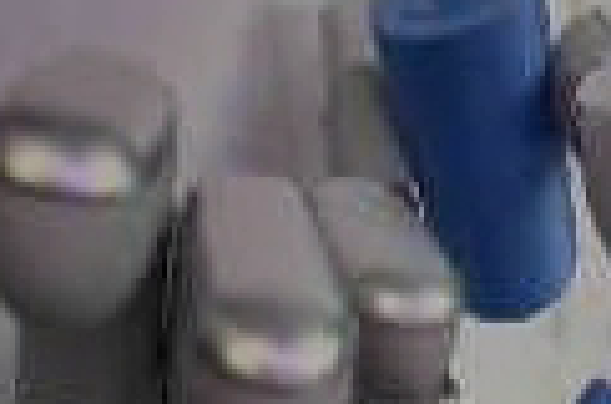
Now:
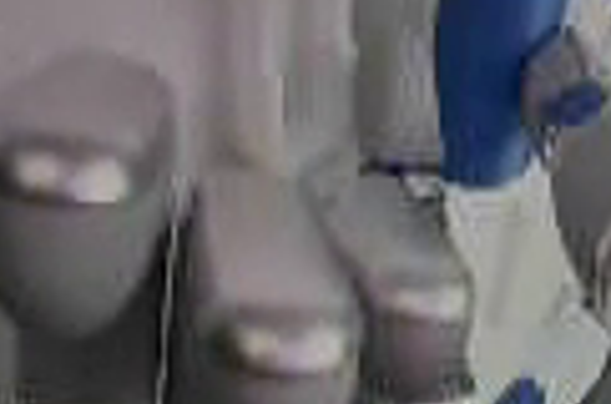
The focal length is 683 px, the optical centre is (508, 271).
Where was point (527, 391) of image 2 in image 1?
[602, 391]
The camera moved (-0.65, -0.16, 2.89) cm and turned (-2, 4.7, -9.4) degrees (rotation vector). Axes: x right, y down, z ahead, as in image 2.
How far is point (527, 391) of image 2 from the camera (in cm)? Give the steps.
Same point in image 1: (602, 391)
Lens distortion: too large to triangulate
Depth by eye ≈ 31.8 cm
